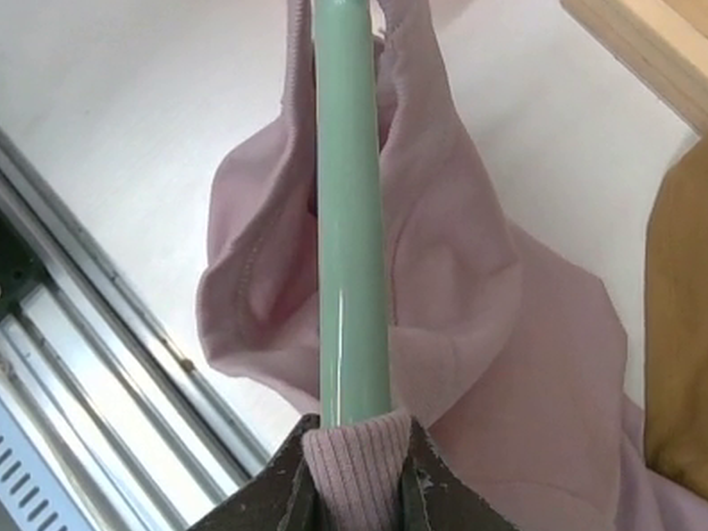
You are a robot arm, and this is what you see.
Give an estimate of the distance between the spot at x=435, y=494 and the spot at x=158, y=263.
1: 40 cm 2: 25 cm 3: 65 cm
1
What's the camera depth reading for the spot at x=558, y=190?
1: 20 cm 2: 42 cm
2
Give me the direct distance from the spot at x=651, y=104 to the spot at x=342, y=211.
1: 73 cm 2: 306 cm 3: 36 cm 4: 150 cm
3
how far away is the spot at x=514, y=401 from the camera in this shot
1: 50 cm 2: 32 cm
2
Depth estimate for the spot at x=342, y=211, please.
1: 48 cm 2: 25 cm 3: 13 cm
3
Range to the spot at x=435, y=494?
1: 19 cm 2: 9 cm 3: 2 cm 4: 5 cm
2
Tell me the distance from the camera to the spot at x=605, y=143.
1: 69 cm 2: 42 cm
2
